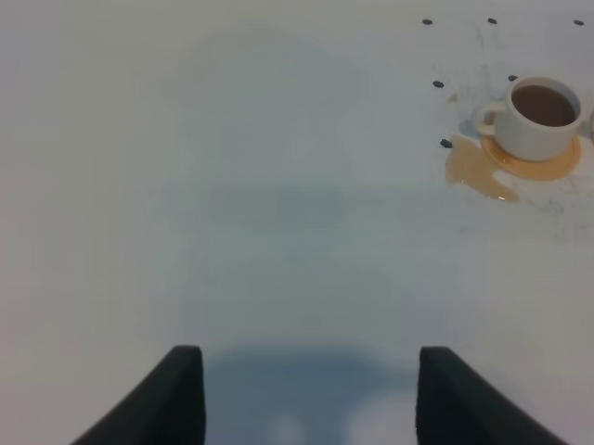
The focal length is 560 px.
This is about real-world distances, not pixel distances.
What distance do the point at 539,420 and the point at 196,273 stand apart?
203 mm

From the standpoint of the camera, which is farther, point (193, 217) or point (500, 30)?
point (500, 30)

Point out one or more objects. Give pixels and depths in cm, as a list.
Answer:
- full teacup [542, 112]: 38.3 cm

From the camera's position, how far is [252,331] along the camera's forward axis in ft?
1.04

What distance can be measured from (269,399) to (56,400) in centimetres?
11.0

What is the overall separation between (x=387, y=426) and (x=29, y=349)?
0.642ft

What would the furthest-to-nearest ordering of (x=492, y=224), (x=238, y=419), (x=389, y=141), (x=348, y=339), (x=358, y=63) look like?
(x=358, y=63)
(x=389, y=141)
(x=492, y=224)
(x=348, y=339)
(x=238, y=419)

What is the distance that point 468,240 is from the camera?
13.90 inches

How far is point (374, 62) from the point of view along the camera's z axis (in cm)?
45.5

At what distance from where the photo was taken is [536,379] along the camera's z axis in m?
0.30

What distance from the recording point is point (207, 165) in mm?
391

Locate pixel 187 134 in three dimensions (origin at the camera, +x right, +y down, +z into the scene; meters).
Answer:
(-0.079, -0.061, 0.408)

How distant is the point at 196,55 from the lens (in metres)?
0.46

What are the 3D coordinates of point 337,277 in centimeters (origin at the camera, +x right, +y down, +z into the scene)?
(2.5, 3.5, 33.7)

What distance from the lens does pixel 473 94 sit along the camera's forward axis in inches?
17.05

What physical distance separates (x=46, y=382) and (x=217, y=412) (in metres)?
0.09

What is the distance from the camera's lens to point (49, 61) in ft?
1.50

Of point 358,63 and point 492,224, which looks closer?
point 492,224
